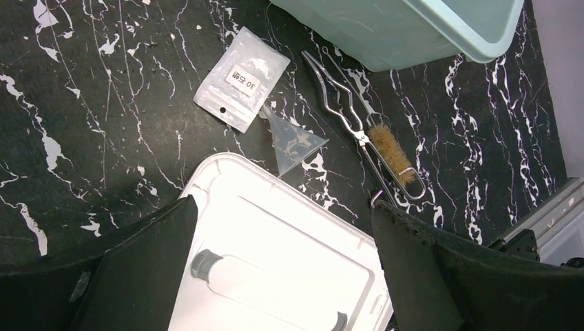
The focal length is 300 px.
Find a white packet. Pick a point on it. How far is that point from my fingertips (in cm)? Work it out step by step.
Where the fingertips would meet: pixel (281, 204), depth ≈ 14.9 cm
White packet: pixel (234, 91), depth ≈ 28.9 cm
Forward = object depth − fingertip depth = 28.9 − 14.9 = 14.0 cm
Right of the fingertips ≈ -4.8 cm
Down from the fingertips ≈ -9.2 cm
Distance = √(forward² + right² + down²) = √(14.0² + (-4.8)² + (-9.2)²) = 17.4 cm
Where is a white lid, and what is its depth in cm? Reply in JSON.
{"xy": [284, 274], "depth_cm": 32.4}
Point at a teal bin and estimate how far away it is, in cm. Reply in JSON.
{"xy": [396, 34], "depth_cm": 26.8}
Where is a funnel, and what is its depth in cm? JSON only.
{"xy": [297, 143], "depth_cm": 32.3}
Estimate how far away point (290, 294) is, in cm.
32.8
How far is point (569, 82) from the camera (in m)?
0.52
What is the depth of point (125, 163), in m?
0.26
